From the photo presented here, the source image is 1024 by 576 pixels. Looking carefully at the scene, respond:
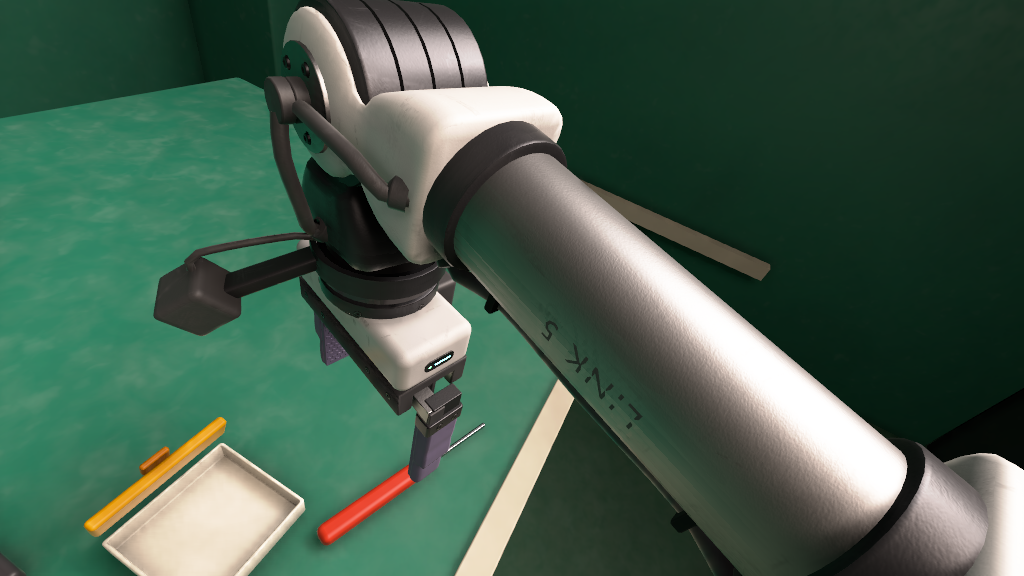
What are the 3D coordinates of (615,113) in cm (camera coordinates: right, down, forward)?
(39.9, -67.3, 167.4)

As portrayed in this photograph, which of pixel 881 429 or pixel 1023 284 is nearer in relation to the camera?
pixel 1023 284

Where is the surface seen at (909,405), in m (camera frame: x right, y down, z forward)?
(1.618, 0.478, 1.766)

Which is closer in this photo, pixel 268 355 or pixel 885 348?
pixel 268 355

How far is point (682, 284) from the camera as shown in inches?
4.33

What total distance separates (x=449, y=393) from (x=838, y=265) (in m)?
1.857

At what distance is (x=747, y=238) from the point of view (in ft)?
5.584

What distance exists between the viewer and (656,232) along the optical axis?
1.788 metres

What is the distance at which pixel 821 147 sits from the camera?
4.749ft

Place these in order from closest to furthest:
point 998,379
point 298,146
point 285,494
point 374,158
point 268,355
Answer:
point 374,158 → point 285,494 → point 268,355 → point 298,146 → point 998,379

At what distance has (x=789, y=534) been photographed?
8.7 centimetres

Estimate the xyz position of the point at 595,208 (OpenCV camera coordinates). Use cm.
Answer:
(2.3, -2.2, 12.2)

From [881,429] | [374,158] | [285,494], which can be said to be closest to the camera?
[374,158]

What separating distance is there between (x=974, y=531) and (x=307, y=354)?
0.548 metres

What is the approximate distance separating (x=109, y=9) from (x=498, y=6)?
1.277m

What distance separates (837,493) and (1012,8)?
69.99 inches

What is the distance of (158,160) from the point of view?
719mm

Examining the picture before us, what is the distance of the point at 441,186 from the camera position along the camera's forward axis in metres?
0.129

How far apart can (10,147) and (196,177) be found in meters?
0.251

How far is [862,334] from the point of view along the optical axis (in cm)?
170.2

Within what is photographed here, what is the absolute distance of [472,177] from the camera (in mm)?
124

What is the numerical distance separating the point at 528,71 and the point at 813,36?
0.951 m

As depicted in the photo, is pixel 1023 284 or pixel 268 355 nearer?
pixel 268 355
